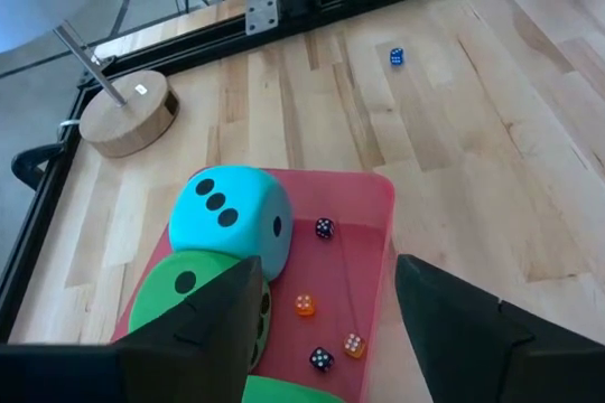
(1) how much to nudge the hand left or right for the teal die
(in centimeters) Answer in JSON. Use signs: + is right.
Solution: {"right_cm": -6.1}
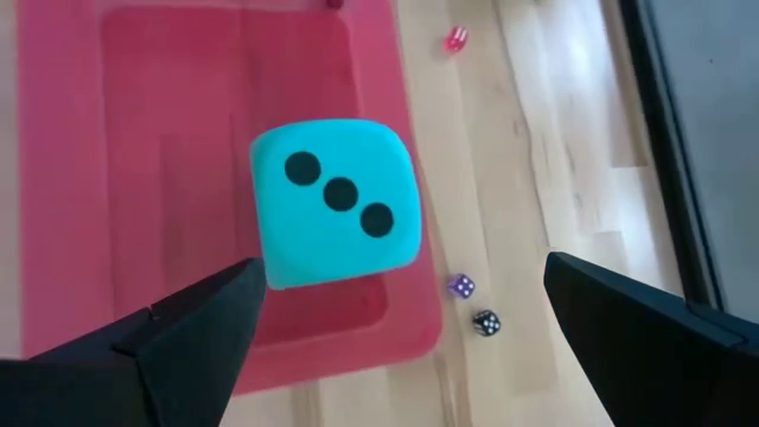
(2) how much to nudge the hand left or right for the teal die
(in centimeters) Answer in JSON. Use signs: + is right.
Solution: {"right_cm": -2.9}
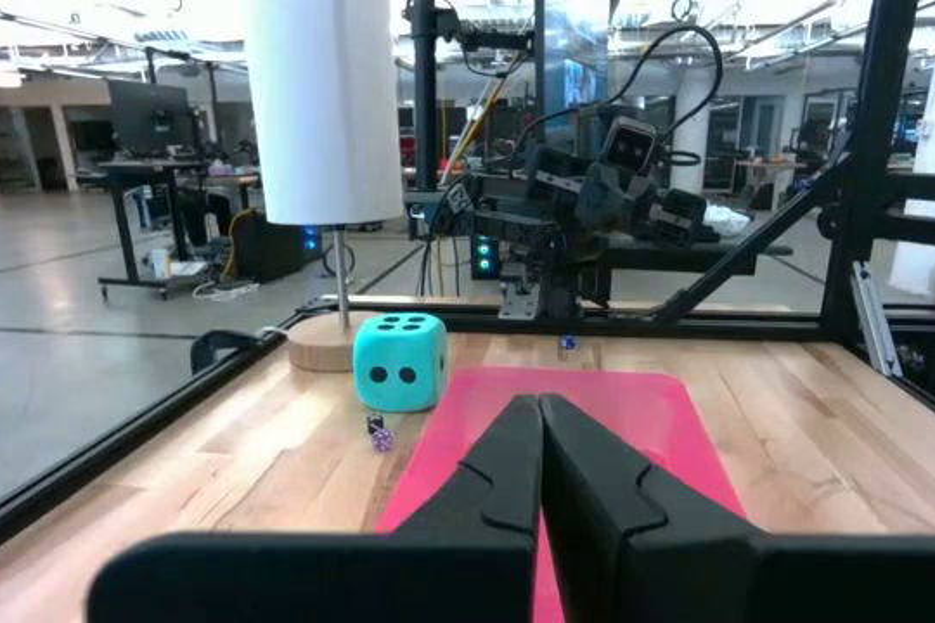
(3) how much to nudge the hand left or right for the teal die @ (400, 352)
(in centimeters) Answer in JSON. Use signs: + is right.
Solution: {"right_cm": -9.3}
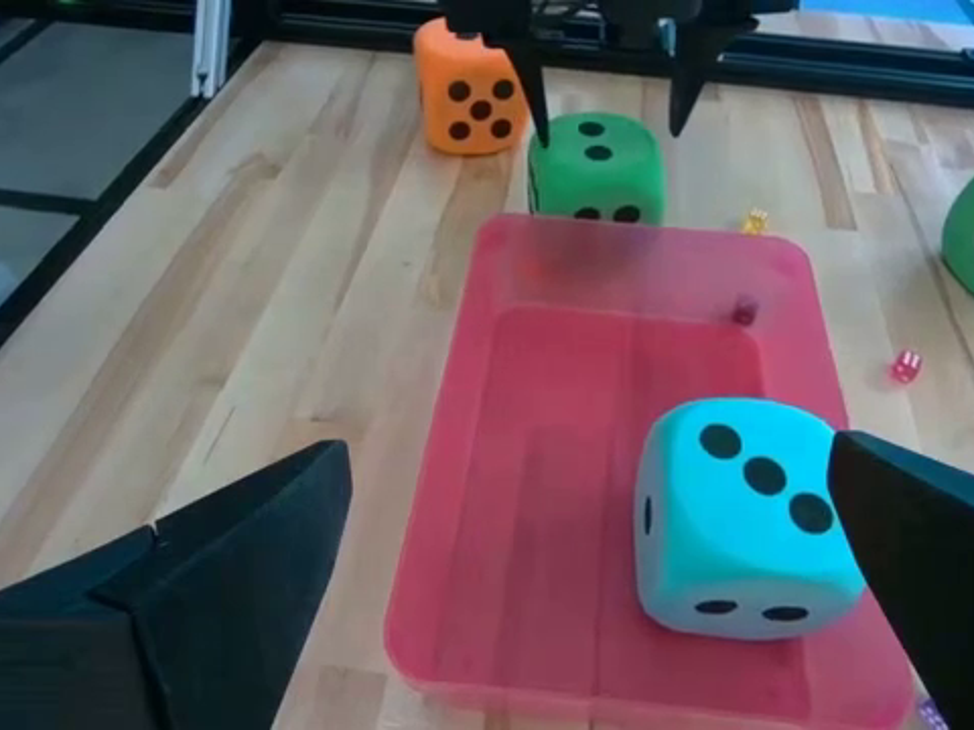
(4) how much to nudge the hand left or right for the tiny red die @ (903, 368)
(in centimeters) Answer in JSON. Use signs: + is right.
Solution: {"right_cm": 20.6}
